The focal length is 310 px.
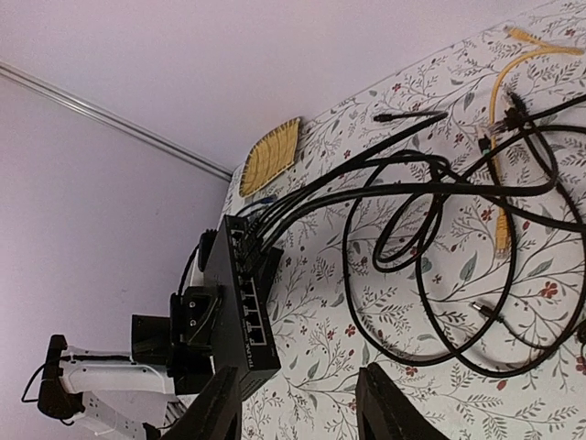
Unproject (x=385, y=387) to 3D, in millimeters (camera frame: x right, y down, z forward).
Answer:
(24, 45, 73)

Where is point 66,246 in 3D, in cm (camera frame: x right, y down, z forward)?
(-60.6, 7.4, 67.3)

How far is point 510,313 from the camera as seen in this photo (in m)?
0.23

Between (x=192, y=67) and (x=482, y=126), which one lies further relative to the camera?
(x=192, y=67)

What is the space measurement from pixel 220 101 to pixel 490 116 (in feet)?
1.86

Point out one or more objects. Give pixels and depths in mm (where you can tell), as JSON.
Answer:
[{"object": "switch", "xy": [240, 307], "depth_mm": 236}, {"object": "yellow cable", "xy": [502, 220]}]

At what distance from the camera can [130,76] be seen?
624mm

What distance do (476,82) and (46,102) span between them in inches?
40.72

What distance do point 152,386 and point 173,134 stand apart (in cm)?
69.6

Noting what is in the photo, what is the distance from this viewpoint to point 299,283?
1.644 ft

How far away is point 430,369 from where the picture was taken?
0.27 meters

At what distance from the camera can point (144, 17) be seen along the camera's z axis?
1.501ft

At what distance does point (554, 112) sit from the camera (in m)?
0.24

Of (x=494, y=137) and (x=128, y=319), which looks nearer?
(x=494, y=137)

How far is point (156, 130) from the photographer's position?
843mm

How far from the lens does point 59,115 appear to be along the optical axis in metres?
0.69

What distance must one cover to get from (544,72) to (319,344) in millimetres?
466

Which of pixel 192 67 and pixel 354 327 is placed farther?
pixel 192 67
